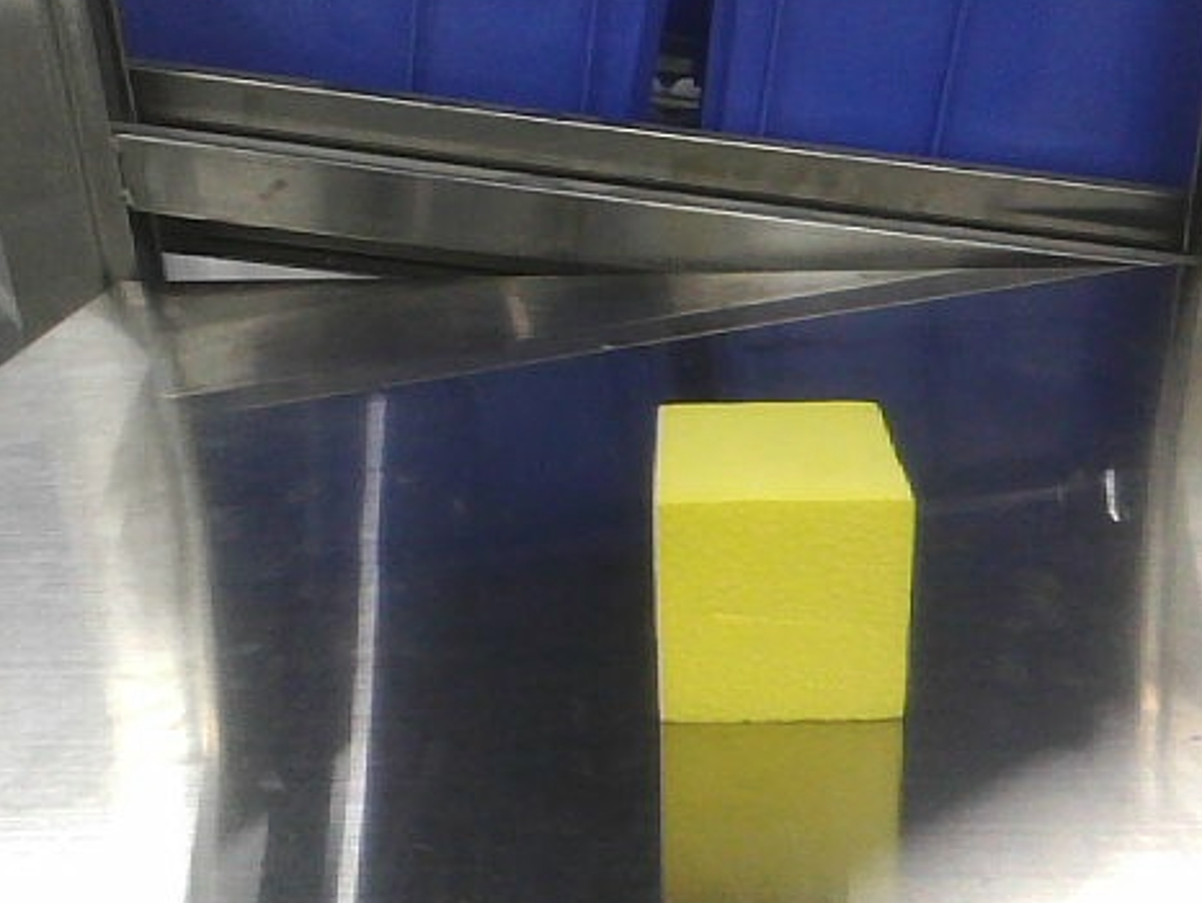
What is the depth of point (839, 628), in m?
0.30
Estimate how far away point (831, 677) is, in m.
0.30
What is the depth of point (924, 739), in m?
0.31
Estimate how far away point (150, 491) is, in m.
0.72
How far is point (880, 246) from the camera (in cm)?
70.6
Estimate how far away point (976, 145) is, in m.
0.73
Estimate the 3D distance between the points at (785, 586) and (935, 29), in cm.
50.7
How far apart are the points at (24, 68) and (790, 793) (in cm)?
54.4
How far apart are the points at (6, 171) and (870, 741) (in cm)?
56.0
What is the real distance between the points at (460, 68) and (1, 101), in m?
0.24
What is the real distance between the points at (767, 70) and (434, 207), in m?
0.20
